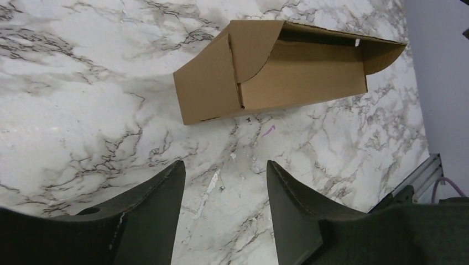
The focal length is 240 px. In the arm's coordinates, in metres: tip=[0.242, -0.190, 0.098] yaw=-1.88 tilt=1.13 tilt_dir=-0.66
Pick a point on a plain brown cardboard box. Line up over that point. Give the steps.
Plain brown cardboard box: at (274, 64)
Spot straight below the gripper: (171, 166)
Offset right in the picture: about 0.038 m
Offset up in the picture: about 0.074 m
Picture right, in the arm's axes = (cos(yaw), sin(yaw)) = (cos(-1.88), sin(-1.88)) = (-0.304, -0.953)
Picture up, in the arm's axes = (-sin(yaw), cos(yaw)) = (0.953, -0.304)
Move = offset right * picture right + offset up * picture up = 0.038 * (-0.304, -0.953) + 0.074 * (0.953, -0.304) = (0.059, -0.059) m
New position = tip + move = (0.242, -0.190) + (0.059, -0.059) = (0.301, -0.249) m
Length of the move = sqrt(0.059^2 + (-0.059)^2) = 0.083 m
Lined up before moving (within 0.02 m)? 0.083 >= 0.02, so no
